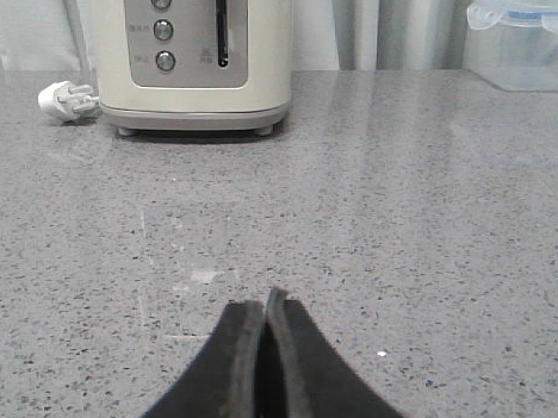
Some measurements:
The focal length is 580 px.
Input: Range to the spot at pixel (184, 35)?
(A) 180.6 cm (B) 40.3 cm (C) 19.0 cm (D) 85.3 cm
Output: (B) 40.3 cm
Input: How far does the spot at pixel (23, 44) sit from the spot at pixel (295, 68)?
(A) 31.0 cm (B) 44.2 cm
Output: (A) 31.0 cm
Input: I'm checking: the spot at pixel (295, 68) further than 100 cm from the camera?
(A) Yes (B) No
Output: (B) No
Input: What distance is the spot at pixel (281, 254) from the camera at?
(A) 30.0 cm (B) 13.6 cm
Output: (A) 30.0 cm
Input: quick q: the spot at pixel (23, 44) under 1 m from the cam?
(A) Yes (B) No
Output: (A) Yes
